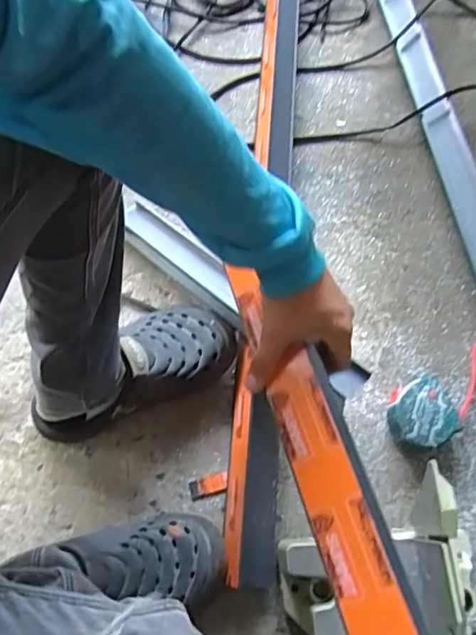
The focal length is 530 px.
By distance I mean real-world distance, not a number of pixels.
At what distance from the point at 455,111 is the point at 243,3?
45.4 cm

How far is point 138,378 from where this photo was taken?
64.1 centimetres

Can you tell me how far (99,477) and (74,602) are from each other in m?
0.398

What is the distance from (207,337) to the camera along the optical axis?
0.687 m

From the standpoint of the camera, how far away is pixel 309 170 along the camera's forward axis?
2.757ft

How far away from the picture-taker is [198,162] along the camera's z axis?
35.9cm

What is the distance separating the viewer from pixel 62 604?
298 mm

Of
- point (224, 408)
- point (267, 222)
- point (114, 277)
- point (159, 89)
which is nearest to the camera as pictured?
point (159, 89)

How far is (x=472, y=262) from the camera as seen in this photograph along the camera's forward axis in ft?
2.523

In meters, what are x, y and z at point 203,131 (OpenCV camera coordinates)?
(-0.023, -0.124, 0.347)

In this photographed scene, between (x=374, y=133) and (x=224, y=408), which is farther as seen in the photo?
(x=374, y=133)

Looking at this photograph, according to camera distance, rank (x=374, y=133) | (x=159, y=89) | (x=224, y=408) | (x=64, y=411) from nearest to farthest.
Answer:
(x=159, y=89) < (x=64, y=411) < (x=224, y=408) < (x=374, y=133)

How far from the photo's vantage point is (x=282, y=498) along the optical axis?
67.1 cm

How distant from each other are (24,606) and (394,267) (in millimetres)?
634

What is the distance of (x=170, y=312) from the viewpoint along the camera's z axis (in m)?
0.707

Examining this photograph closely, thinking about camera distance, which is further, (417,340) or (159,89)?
(417,340)

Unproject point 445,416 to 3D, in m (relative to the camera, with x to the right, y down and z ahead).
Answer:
(0.253, 0.120, 0.664)

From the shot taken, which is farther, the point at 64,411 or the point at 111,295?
the point at 64,411

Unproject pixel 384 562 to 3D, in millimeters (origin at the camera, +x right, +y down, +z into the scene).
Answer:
(105, 176, 400)

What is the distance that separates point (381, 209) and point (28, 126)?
59.1 centimetres

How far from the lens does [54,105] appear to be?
32.1cm

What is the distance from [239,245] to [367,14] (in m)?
0.782

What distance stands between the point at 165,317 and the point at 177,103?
398mm
